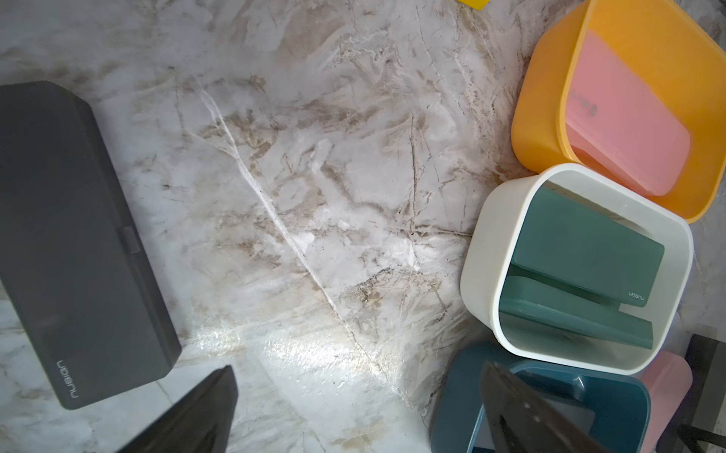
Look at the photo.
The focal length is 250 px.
Which side of the pink pencil case at (626, 133) is the black case at (79, 282) on in the image, left or right? Answer in JSON. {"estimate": "left"}
Is 3 cm of forward travel too little to carry the fingertips to the point where they line up with the black case at (79, 282)? Answer in JSON. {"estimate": true}
With a reach of 30 cm from the fingertips, would the gripper be unable to touch the blue bin at (613, 395) without moving the arm? Answer in JSON. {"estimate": true}
The blue bin at (613, 395) remains still. In the picture, must the pink pencil case at (626, 133) travel down or up to get to it? Answer in JSON. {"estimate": "down"}
In camera depth, does carrying the black case at (79, 282) to the pink pencil case at (626, 133) take it farther from the lens or closer to the lens? Answer in JSON. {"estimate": "farther"}
If the robot picked up the blue bin at (613, 395) and carried it over to the black case at (79, 282), would it move up or down in the image? Answer in JSON. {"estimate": "up"}
